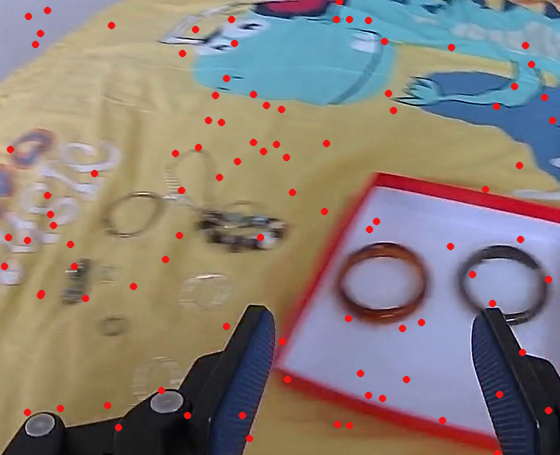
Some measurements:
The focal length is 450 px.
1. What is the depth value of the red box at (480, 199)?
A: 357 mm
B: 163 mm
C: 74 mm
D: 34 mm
A
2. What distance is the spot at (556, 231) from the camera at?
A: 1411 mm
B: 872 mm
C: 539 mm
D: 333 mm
D
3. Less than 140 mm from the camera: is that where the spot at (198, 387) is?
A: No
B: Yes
B
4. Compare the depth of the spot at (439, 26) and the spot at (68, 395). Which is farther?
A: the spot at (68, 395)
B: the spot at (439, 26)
B
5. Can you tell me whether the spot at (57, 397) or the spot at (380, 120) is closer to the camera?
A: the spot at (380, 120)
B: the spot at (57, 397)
B
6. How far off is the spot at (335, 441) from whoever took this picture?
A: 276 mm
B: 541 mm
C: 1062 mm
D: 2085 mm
A
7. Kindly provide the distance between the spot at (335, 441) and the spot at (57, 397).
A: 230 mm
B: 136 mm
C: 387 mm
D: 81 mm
A
